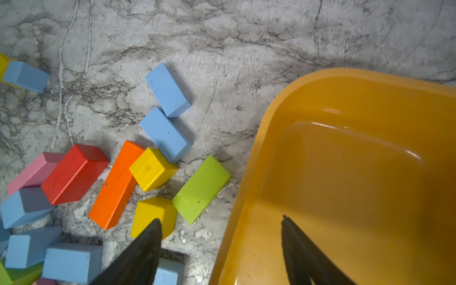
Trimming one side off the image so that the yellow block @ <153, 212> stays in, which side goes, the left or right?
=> right
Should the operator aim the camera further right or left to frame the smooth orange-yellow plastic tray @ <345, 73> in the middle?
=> right
